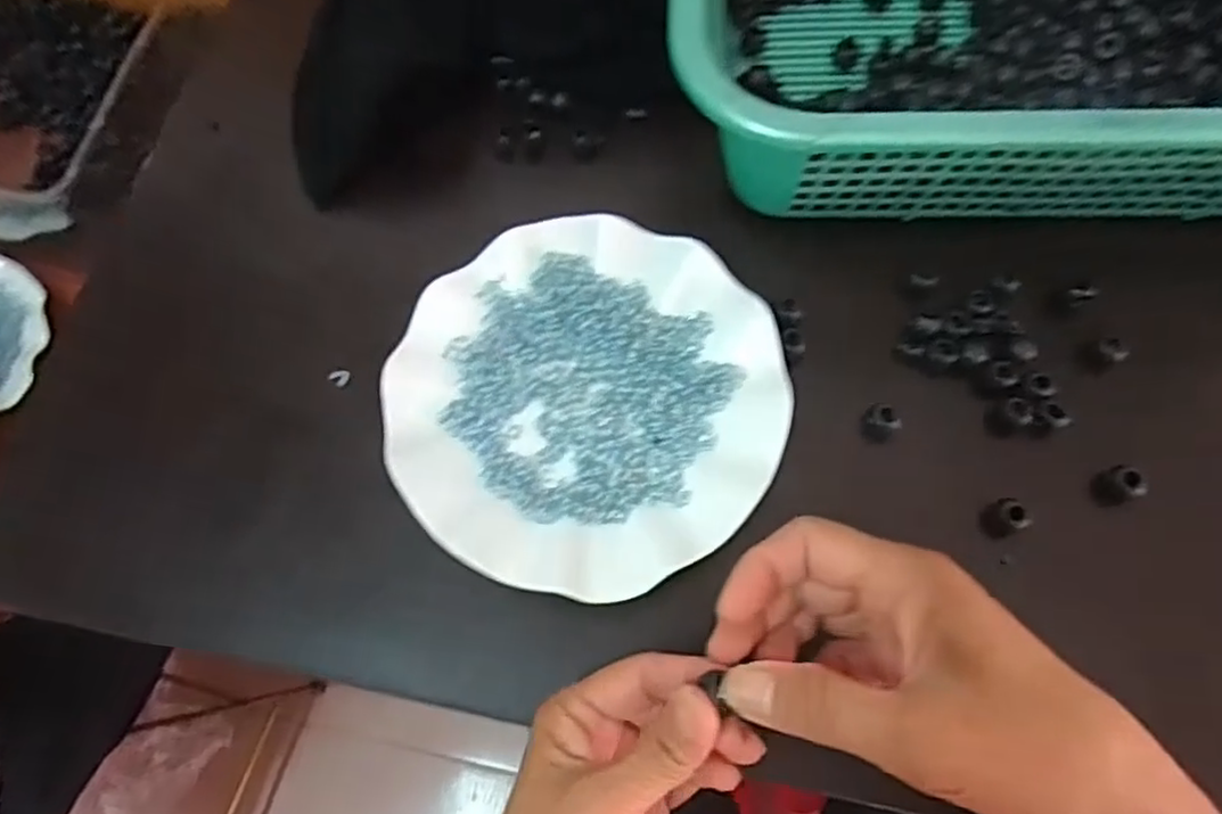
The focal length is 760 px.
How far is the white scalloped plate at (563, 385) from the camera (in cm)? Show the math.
Edges: (380, 408), (794, 408)
Physical span ≈ 19.8 cm
Span in pixels = 794 - 380 = 414 px
Depth = focal length * physical span / span in pixels = 760 * 19.8 / 414 = 36.3 cm
